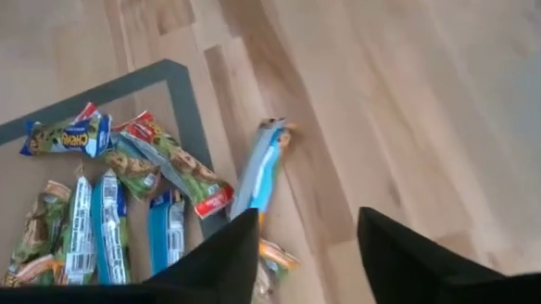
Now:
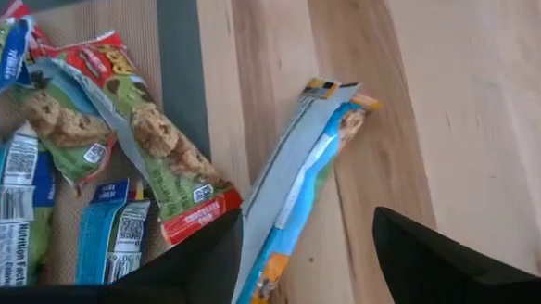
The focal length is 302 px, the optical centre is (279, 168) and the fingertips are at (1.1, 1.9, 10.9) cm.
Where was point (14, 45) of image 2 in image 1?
[103, 129]
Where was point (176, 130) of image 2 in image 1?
[193, 158]
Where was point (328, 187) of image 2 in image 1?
[280, 176]
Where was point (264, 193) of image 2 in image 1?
[244, 183]
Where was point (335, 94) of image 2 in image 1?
[275, 124]
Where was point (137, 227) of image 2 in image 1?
[179, 215]
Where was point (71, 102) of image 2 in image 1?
[131, 154]
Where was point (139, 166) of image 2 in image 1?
[175, 181]
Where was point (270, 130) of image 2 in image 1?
[244, 149]
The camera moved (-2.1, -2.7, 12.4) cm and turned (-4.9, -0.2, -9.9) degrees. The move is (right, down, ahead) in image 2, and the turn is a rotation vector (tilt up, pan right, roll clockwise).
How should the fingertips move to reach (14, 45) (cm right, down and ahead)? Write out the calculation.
In image 1: (103, 129)
Lens distortion: small
Without the rotation = (103, 129) rotated by (4.9, 0.2, 9.9) degrees = (113, 72)
Disparity in x = 113 - 14 = 99 px
Pixels from centre = 113 - 279 = -166 px
Depth = (focal length * move right - pixels from centre * move ahead) / disparity = (302 * (-2.1) - (-166) * 12.4) / 99 = (-634.2 - (-2058.4)) / 99 = 1424.2 / 99 = 14.4 cm
Right of the camera: about -12.8 cm
Down from the camera: about -5.9 cm
From the fingertips = (right, down, depth) - fingertips = (-12.8, -5.9, 14.4) - (1.1, 1.9, 10.9) = (-13.9, -7.8, 3.5) cm
If I closed now, would that point be between the fingertips? no
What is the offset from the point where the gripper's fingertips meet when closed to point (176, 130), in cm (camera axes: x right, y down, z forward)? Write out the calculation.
In image 1: (193, 158)
Lens distortion: small
Without the rotation = (193, 158) rotated by (4.9, 0.2, 9.9) degrees = (199, 117)
Disparity in x = 199 - 176 = 23 px
Pixels from centre = 199 - 279 = -80 px
Depth = (focal length * move right - pixels from centre * move ahead) / disparity = (302 * (-2.1) - (-80) * 12.4) / 23 = (-634.2 - (-992)) / 23 = 357.8 / 23 = 15.6 cm
Right of the camera = (x - centre x) * depth / focal length = (176 - 279) * 15.6 / 302 = -5.3 cm
Down from the camera = (y - centre y) * depth / focal length = (130 - 168) * 15.6 / 302 = -2.0 cm
From the fingertips = (right, down, depth) - fingertips = (-5.3, -2.0, 15.6) - (1.1, 1.9, 10.9) = (-6.4, -3.9, 4.7) cm
If I closed now, would that point be between the fingertips? no
